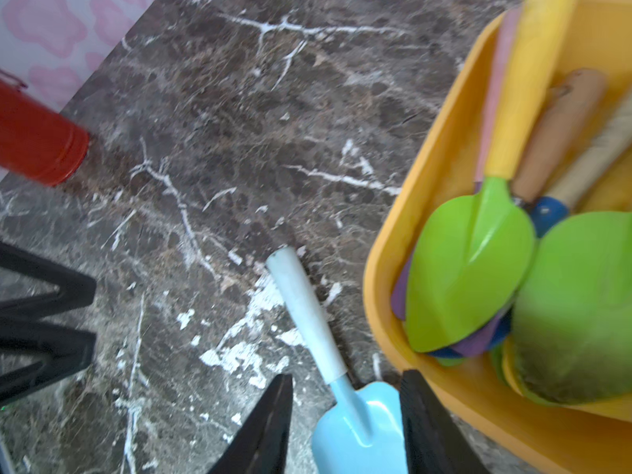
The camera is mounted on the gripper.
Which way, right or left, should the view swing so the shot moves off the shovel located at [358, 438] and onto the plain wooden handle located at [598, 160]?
right

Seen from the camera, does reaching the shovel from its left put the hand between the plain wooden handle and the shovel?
no

